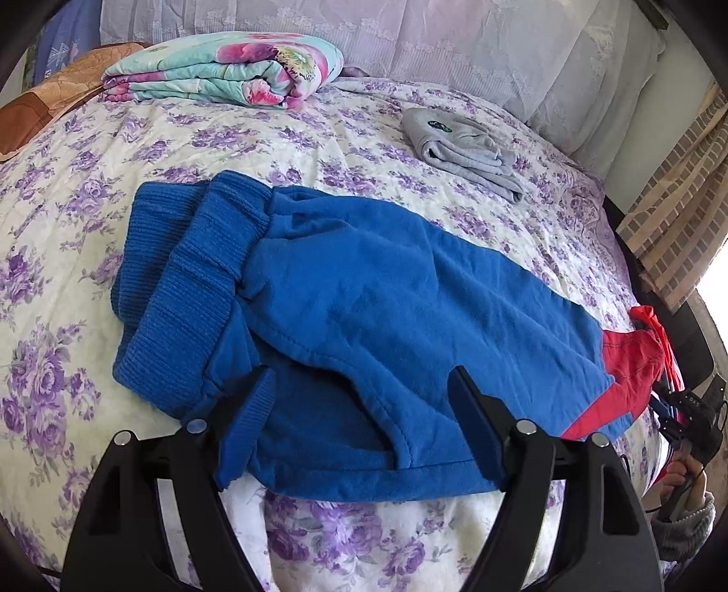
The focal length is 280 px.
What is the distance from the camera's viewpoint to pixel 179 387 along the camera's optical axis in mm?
81

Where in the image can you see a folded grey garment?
(464, 150)

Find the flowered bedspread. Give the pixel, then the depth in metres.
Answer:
(319, 141), 0.309 metres

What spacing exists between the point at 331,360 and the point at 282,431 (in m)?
0.04

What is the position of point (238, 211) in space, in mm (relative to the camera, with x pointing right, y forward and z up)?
(-59, 120, 42)

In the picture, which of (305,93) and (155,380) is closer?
(155,380)

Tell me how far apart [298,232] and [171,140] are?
23.2 centimetres

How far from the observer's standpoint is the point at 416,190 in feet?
1.07

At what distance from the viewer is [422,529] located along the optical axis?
0.10 m

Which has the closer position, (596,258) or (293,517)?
(293,517)

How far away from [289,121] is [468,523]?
437 mm

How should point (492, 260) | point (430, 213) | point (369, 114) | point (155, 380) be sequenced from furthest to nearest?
point (369, 114), point (430, 213), point (492, 260), point (155, 380)

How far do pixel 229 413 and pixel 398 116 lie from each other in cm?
68.0

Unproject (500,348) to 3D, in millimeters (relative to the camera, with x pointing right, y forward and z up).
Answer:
(90, 164, -31)

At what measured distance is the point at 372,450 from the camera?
0.10 meters

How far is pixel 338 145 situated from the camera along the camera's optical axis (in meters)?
0.32

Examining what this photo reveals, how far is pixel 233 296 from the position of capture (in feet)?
0.36

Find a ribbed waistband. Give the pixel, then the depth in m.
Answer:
[182,273], 0.092 m

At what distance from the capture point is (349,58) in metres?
0.57

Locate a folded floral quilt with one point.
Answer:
[228,73]

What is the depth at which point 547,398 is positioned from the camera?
15.3cm
